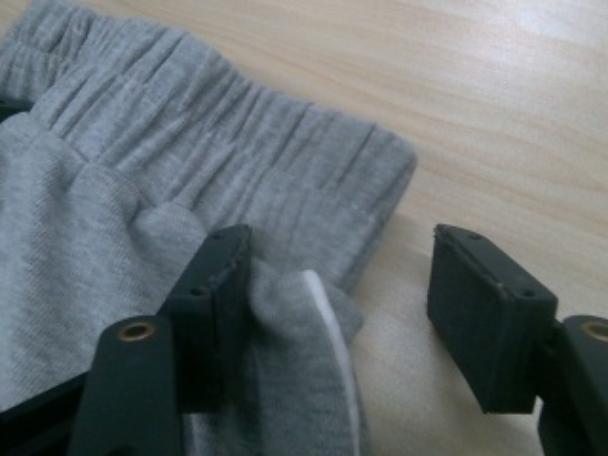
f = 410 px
What's the depth to the white strip at [331, 329]? Answer in centimeters. Just the number.
8.6
how far between the point at [310, 278] and the point at [105, 59]
Answer in centimeters. Just the number.
10.0
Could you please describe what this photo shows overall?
A gray piece of fabric with a gathered, elastic-looking band lies on a light wood-grain surface. The dark jaws of a gripper reach in from the bottom of the view, with the left jaw over the fabric and the right jaw over the bare surface.
Tell me if the point at [572, 386] is nearer to the camera than 10 cm. Return a boolean.
True
How far is it from the point at [572, 386] over to the white strip at [331, 329]? Answer in centimeters. Just the number.
4.3
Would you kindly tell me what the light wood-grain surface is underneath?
The gray fabric item.
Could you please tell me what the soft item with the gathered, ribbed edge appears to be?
It appears to be a gray garment with an elasticated band.
